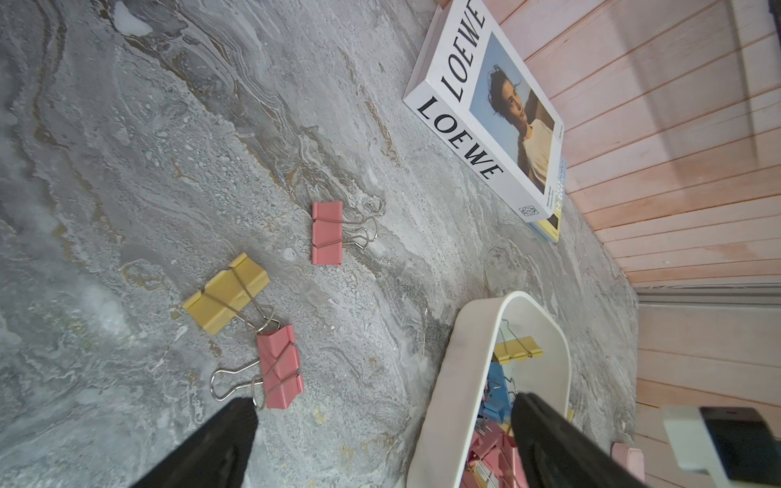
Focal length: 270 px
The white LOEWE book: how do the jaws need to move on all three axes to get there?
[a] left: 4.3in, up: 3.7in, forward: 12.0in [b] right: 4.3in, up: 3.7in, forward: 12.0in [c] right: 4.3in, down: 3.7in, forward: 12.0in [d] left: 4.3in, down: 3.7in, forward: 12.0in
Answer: b
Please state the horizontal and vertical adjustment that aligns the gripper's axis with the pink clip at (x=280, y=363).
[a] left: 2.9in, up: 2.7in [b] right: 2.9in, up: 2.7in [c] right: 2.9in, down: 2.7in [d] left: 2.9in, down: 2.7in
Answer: d
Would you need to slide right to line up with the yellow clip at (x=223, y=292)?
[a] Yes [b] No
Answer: b
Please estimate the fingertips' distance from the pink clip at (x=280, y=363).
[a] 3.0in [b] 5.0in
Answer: b
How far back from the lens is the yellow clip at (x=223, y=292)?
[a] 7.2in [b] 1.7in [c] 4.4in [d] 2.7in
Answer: a
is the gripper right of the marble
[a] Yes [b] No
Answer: a
